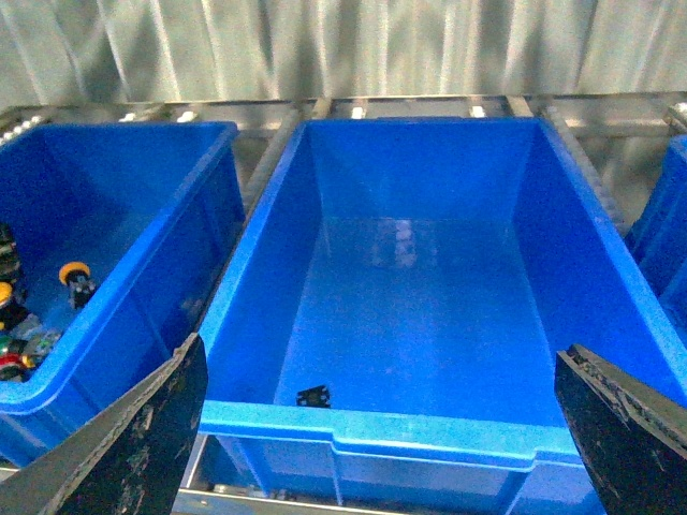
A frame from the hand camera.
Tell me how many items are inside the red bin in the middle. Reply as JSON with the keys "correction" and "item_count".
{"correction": "The bin in the middle is blue, not red.", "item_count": 1}

Gripper needs to go left or right to reach the thick-rimmed plastic box @ <428, 432>?
right

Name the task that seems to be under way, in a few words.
Picking small parts from bins

Tool tip moves 0.04 m along its heading. Still short of the thick-rimmed plastic box @ <428, 432> afterwards? Write 1 for yes and 0 for no.
1

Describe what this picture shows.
A gripper's two dark fingers reach over a blue plastic bin holding one small black item, with another blue bin of mixed small parts to the left and part of a third blue one at the right edge.

